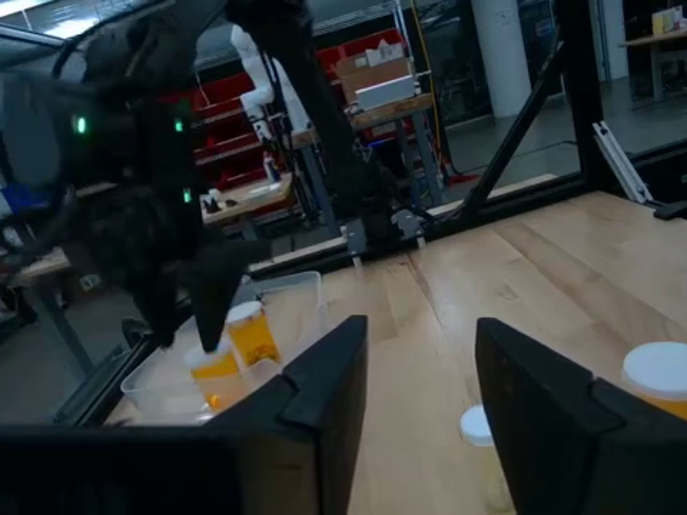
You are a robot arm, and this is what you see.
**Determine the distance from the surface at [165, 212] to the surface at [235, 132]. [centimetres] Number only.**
344.6

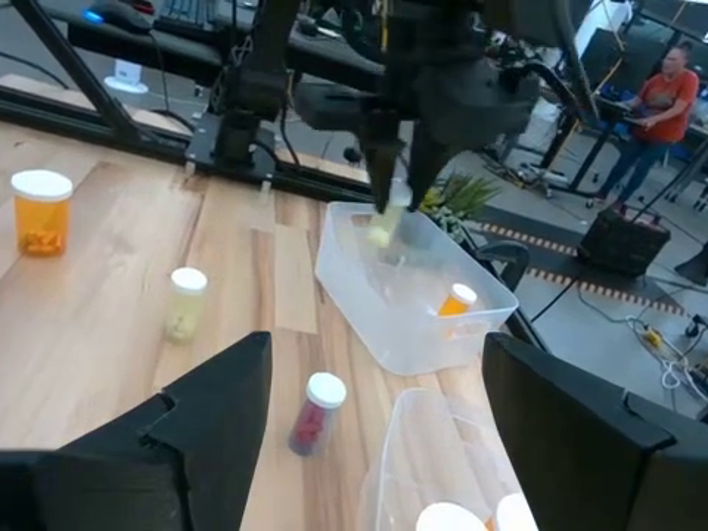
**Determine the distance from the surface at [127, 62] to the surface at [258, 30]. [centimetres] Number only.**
54.6

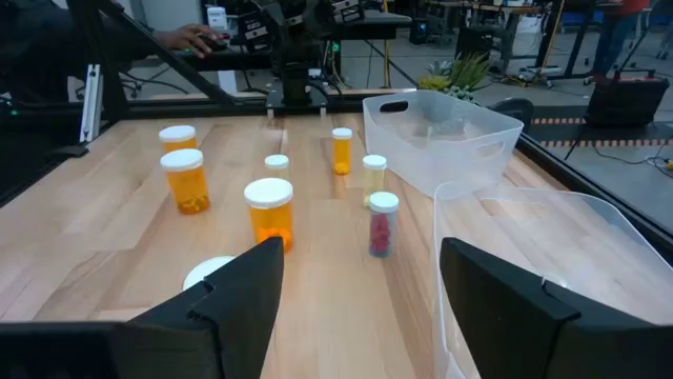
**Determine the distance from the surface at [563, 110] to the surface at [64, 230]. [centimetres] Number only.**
383.8

